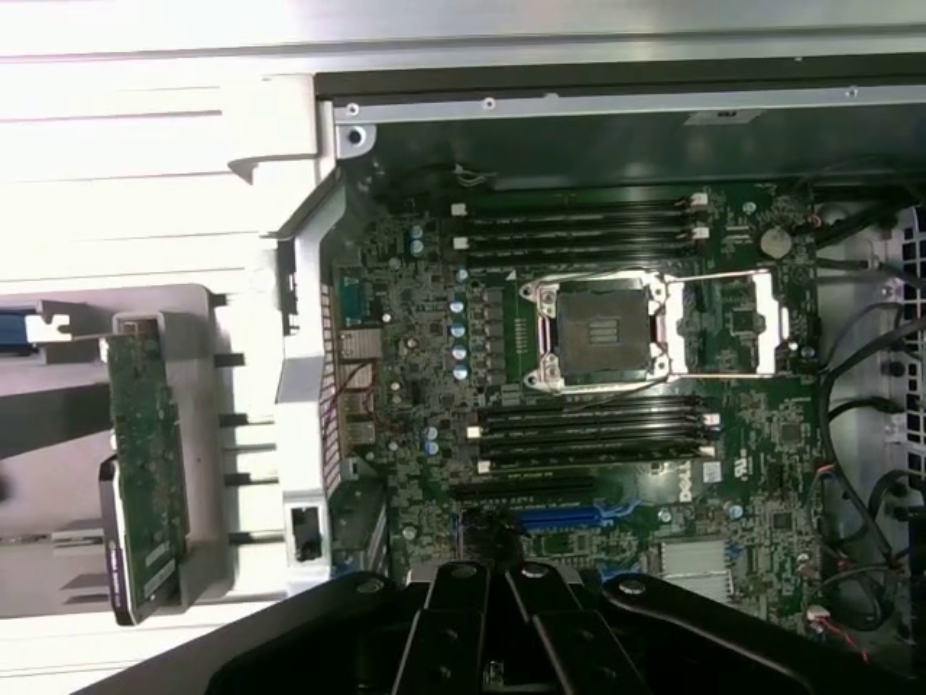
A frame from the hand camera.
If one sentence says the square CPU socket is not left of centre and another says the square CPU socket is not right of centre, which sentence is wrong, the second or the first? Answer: the second
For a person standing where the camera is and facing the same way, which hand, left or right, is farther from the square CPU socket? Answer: left
